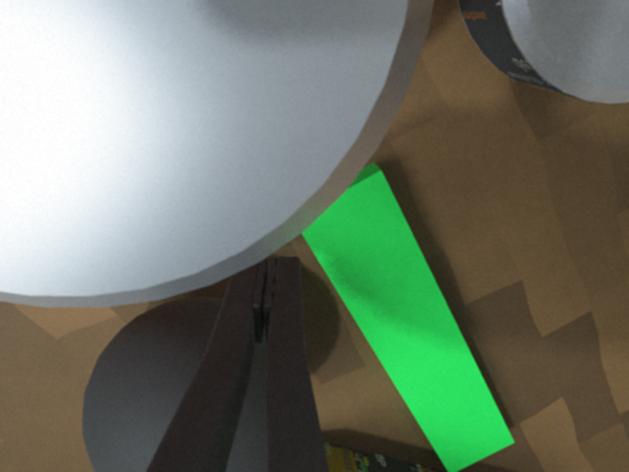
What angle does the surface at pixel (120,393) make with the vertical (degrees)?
~33°
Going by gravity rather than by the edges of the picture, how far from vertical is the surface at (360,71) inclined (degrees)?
~90°
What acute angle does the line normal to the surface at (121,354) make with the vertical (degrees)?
~77°
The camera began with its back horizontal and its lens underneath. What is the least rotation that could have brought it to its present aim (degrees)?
~26°
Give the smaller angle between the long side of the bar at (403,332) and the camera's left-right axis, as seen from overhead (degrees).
~62°
